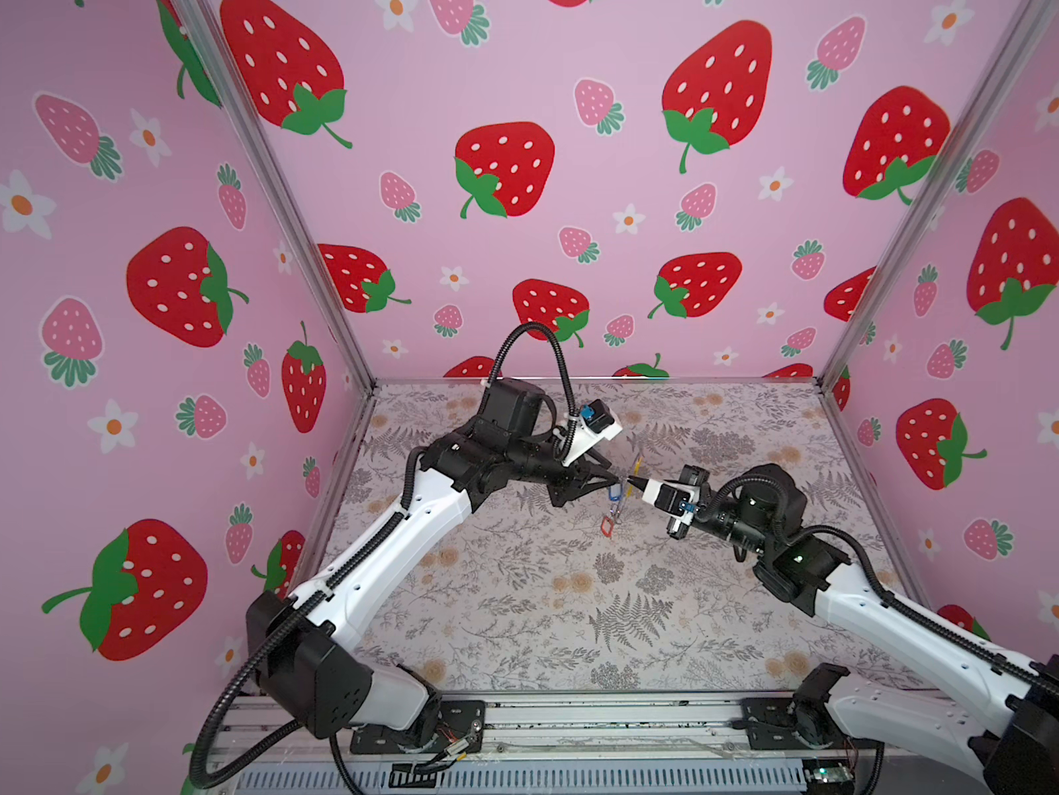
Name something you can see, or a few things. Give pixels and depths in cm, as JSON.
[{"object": "aluminium frame rail front", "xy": [721, 743], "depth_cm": 74.8}]
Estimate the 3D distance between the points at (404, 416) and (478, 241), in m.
0.456
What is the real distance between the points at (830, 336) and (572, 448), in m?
0.879
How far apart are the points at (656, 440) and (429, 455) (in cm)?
69.2
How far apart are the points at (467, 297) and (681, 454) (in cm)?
59.9
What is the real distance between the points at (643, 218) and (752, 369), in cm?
52.1
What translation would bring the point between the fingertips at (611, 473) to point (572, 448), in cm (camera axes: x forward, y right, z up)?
-11.0, -5.8, 4.1
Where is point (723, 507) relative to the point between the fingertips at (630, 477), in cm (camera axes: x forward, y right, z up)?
-7.9, 11.2, -3.0
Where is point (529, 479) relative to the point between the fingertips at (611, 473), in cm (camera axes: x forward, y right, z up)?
-8.4, -11.5, 0.0
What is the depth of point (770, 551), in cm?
58.6
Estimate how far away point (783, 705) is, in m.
0.771
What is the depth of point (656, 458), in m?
1.096
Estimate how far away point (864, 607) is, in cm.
51.2
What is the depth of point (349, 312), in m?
1.113
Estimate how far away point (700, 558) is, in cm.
93.6
